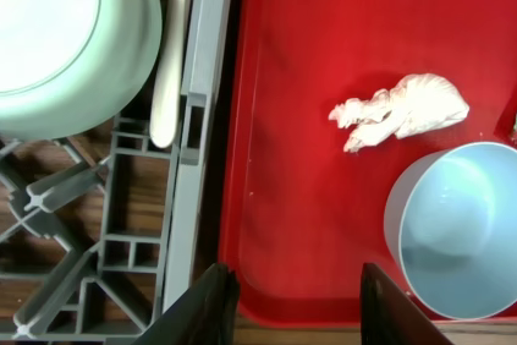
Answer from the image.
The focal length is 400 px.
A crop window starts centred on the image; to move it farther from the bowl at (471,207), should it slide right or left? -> left
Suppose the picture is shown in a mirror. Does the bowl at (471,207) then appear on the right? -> no
